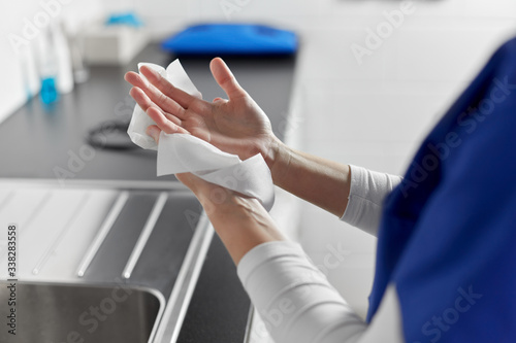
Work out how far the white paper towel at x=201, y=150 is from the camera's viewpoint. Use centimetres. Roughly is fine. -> ~120 cm
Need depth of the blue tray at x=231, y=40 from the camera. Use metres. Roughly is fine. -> ~2.25 m
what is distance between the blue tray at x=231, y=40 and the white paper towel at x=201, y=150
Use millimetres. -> ~1081 mm
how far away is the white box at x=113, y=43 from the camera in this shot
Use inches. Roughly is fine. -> ~87 in
